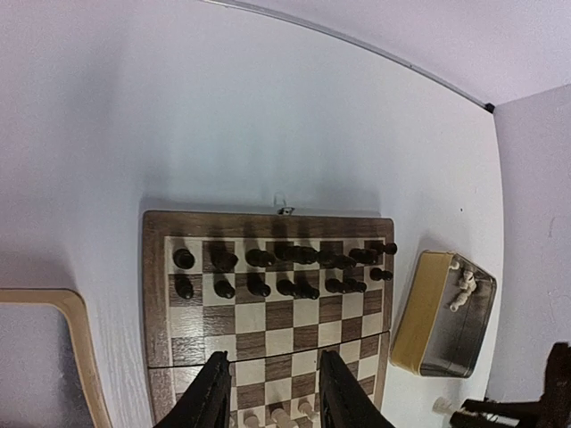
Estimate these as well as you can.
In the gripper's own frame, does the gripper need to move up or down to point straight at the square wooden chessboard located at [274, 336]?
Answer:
Down
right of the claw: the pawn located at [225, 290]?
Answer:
Nope
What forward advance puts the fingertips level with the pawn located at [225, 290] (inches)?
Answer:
5.4 in
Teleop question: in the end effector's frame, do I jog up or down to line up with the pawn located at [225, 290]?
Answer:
Down
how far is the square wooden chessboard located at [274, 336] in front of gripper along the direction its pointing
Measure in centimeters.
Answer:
14.3 cm
